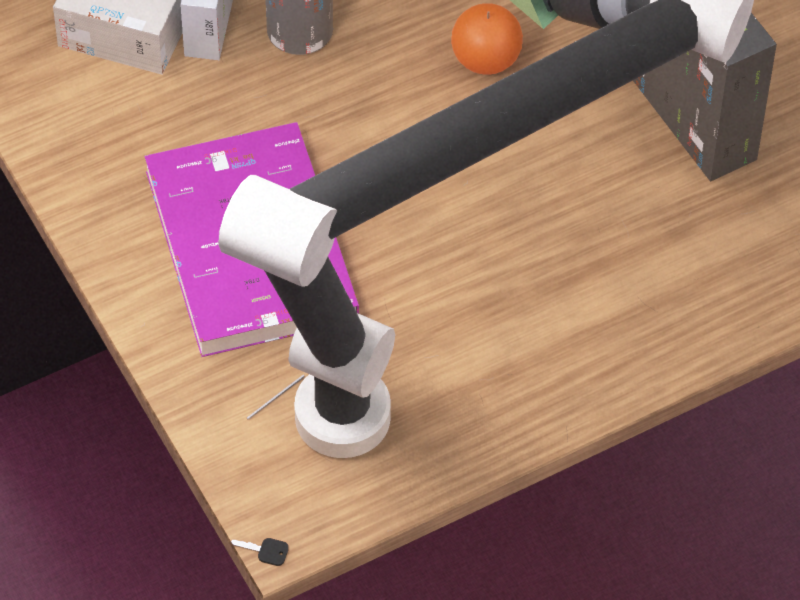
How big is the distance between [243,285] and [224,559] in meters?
0.939

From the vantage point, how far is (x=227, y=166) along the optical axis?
3443mm

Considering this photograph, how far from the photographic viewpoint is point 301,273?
110.81 inches

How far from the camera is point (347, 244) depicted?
3423 mm

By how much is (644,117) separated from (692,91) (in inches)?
4.64

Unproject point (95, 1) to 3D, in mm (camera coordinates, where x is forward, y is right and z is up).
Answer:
(3515, -333, 326)

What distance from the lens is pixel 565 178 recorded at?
11.398 feet

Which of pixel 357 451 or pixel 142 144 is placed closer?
pixel 357 451

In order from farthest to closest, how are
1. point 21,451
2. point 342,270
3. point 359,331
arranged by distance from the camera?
point 21,451
point 342,270
point 359,331

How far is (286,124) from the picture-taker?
11.402ft

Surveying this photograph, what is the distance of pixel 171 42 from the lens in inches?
139.67

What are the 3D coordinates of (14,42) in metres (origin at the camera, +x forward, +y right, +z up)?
(3.572, -0.428, 0.286)

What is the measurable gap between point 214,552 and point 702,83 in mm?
1161

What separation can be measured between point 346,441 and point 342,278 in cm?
20.2

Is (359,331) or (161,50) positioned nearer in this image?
(359,331)

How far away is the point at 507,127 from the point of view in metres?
2.924

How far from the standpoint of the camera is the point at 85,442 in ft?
14.181

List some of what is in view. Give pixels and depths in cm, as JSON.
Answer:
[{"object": "key", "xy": [267, 550], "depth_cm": 320.9}]
